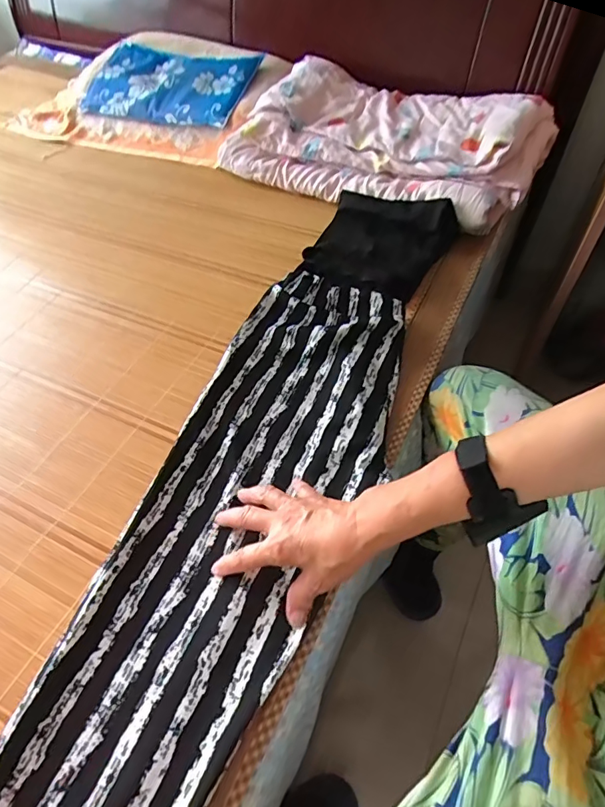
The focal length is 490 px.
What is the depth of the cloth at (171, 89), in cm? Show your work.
Endpoints: (92, 78), (245, 93)
Real size: about 33.2 cm
Size in pixels = sqrt((245 - 92)^2 + (93 - 78)^2) = 154 px
Distance from the camera = focal length * real size / size in pixels = 490 * 33.2 / 154 = 105.6 cm
